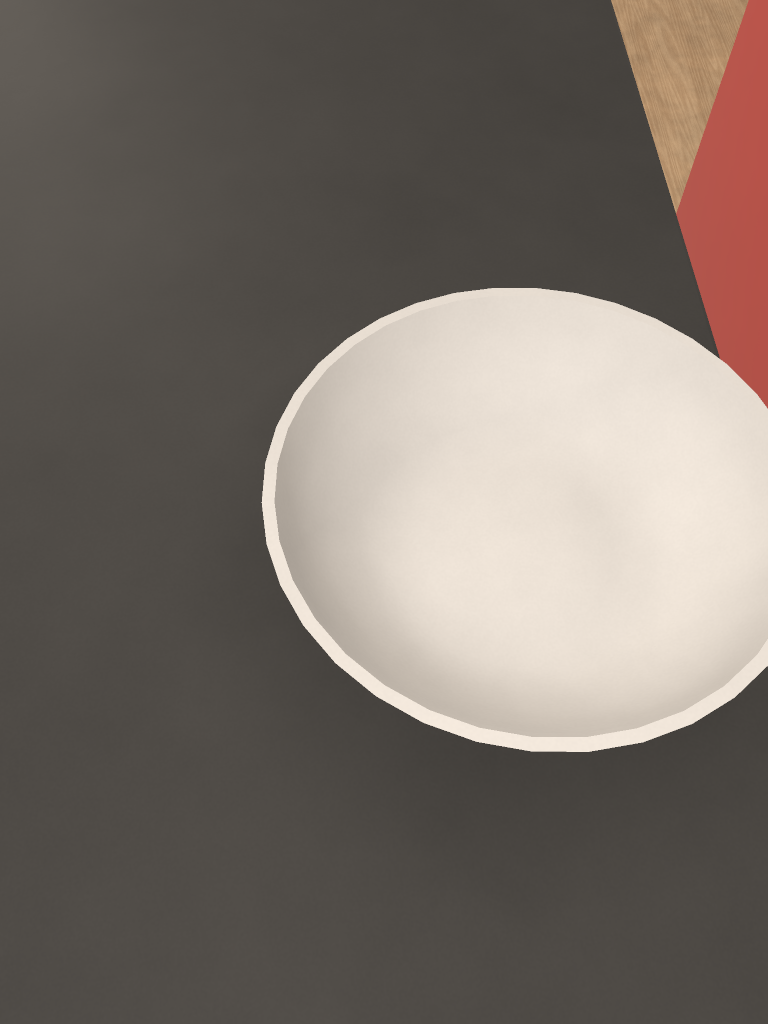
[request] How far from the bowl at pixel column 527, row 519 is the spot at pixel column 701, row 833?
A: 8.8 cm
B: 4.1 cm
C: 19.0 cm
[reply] A: 8.8 cm
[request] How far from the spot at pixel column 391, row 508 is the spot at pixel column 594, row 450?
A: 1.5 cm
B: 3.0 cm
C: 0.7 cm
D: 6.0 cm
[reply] D: 6.0 cm
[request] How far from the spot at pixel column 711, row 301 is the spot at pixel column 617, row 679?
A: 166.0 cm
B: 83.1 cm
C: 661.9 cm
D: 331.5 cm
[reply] B: 83.1 cm
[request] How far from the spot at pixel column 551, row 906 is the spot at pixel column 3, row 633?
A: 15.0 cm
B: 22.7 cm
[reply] A: 15.0 cm
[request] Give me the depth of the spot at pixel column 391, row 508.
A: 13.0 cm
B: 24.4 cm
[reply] B: 24.4 cm
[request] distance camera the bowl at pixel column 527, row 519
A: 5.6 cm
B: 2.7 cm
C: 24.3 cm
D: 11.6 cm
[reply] C: 24.3 cm
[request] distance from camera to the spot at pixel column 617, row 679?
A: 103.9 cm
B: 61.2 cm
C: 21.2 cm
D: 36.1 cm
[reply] C: 21.2 cm
